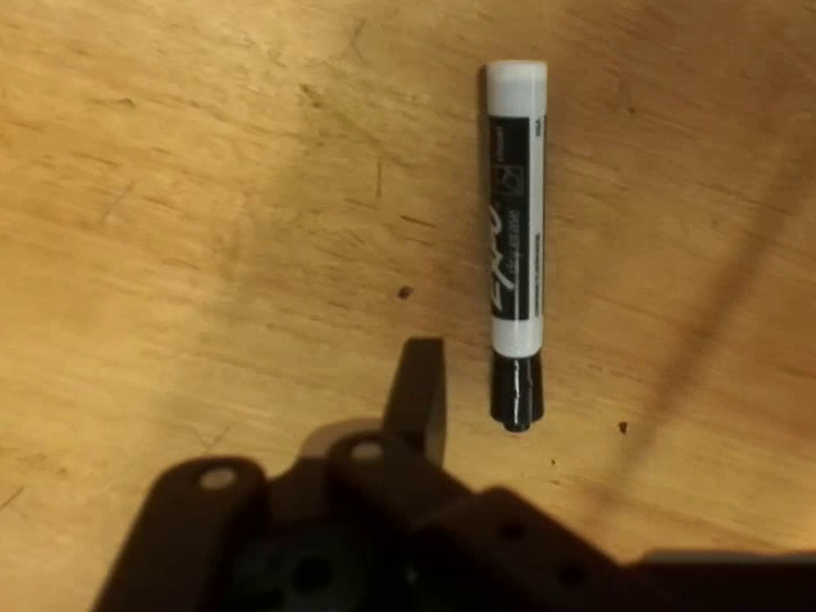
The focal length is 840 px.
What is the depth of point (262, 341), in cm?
27.1
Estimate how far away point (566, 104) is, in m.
0.26
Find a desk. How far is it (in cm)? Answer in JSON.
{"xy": [101, 181], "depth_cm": 25.1}
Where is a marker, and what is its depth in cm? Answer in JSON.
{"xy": [517, 238], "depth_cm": 25.5}
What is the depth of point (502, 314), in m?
0.26
